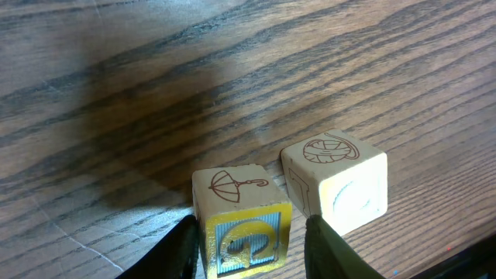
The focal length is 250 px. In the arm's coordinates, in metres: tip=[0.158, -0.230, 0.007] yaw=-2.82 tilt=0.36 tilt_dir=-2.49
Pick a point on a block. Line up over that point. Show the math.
Block: pixel (335, 166)
Spot straight below the gripper: (246, 229)
Error right in the image ≈ 0.032 m
Error up in the image ≈ 0.024 m
Image right, in the arm's axes = (cos(yaw), sin(yaw)) = (cos(-2.82), sin(-2.82)) = (-0.949, -0.316)
Image up, in the arm's axes = (-sin(yaw), cos(yaw)) = (0.316, -0.949)
Move = error right × image right + error up × image up = 0.032 × (-0.949, -0.316) + 0.024 × (0.316, -0.949) = (-0.023, -0.033) m
Goal = tip + move = (0.158, -0.230) + (-0.023, -0.033) = (0.135, -0.263) m
Length of the move = √((-0.023)² + (-0.033)²) = 0.040 m
Lined up before moving (within 0.02 m)? 0.040 ≥ 0.02, so no
